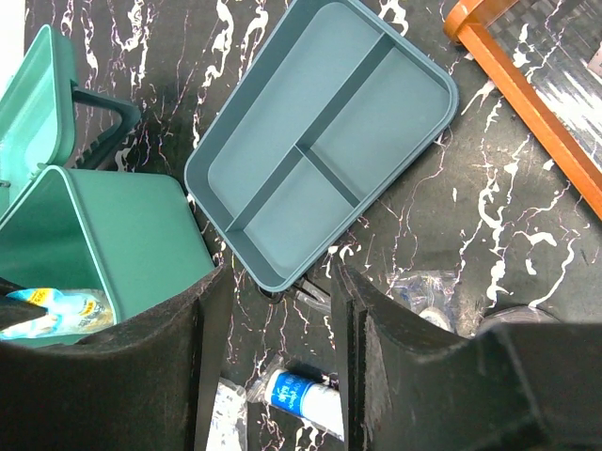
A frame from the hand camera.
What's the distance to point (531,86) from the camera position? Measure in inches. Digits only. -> 9.2
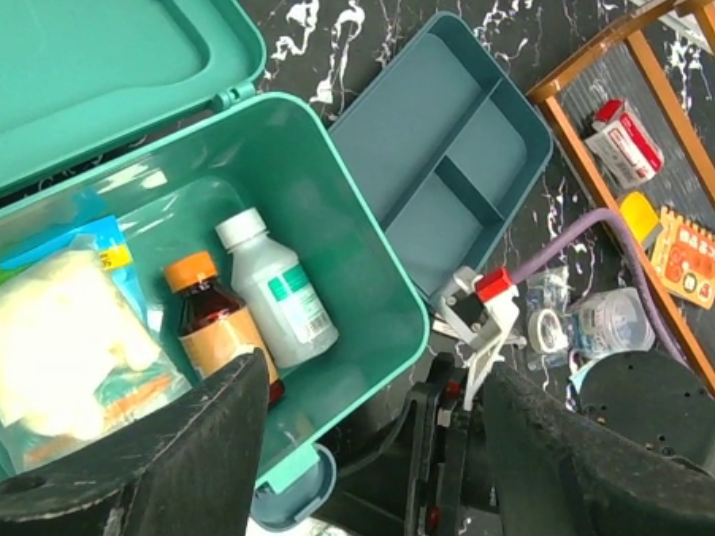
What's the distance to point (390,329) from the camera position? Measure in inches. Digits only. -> 14.1
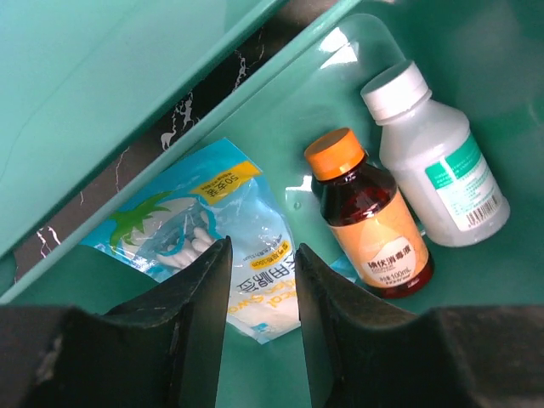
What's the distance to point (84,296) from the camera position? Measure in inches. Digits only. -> 6.7
